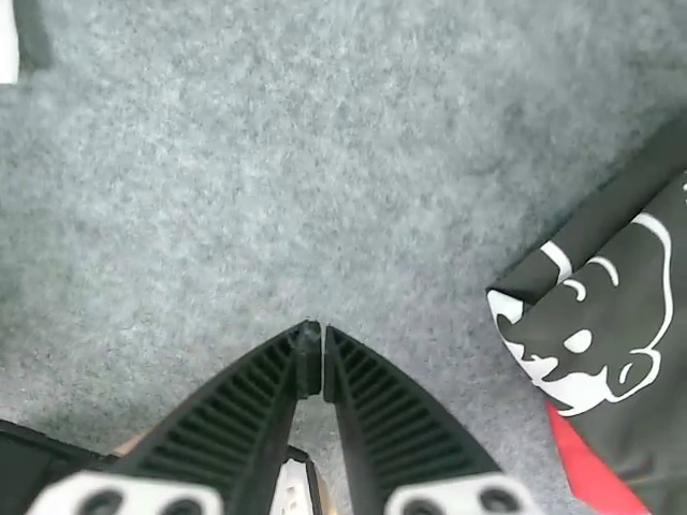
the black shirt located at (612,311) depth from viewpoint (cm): 19
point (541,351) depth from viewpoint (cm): 20
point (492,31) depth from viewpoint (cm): 19
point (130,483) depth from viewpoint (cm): 7
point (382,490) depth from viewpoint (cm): 8
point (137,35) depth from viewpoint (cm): 19
